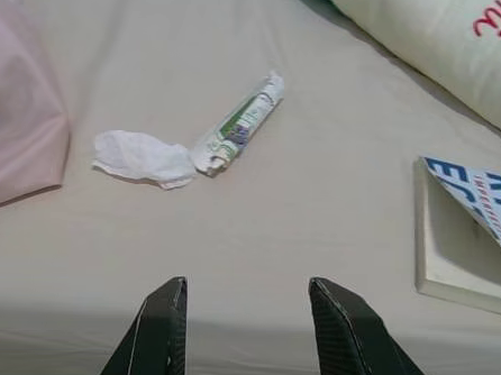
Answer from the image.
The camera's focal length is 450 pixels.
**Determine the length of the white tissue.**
Maybe 10.0 cm.

